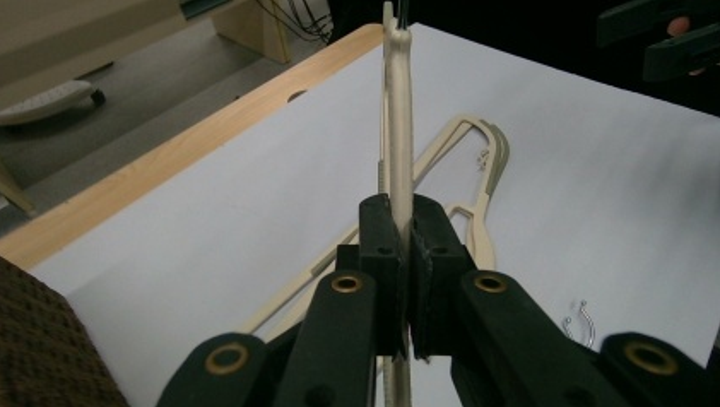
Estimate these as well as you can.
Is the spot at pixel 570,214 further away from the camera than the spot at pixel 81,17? No.
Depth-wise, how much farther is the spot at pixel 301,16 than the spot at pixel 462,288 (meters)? About 1.768 m.
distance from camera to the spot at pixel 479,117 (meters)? About 0.463 m.
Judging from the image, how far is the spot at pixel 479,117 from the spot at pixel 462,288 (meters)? About 0.432 m.
